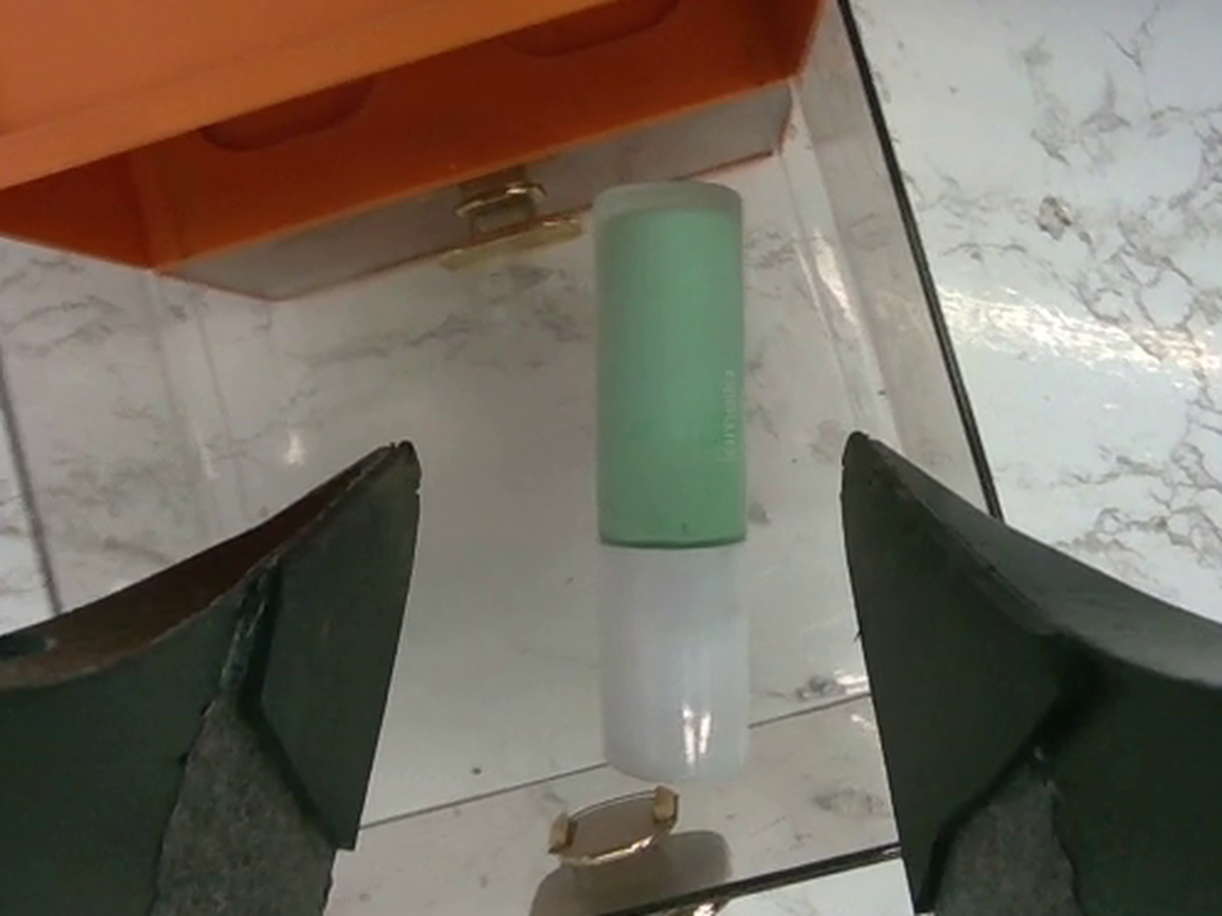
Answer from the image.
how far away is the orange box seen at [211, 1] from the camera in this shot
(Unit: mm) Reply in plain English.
The range from the camera to the orange box seen at [211, 1] is 160 mm.

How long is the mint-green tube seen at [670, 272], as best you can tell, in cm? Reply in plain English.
The longest side of the mint-green tube seen at [670, 272] is approximately 11.6 cm.

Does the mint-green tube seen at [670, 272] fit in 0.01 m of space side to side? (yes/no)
No.

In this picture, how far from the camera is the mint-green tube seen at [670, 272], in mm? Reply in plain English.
The mint-green tube seen at [670, 272] is at a depth of 189 mm.

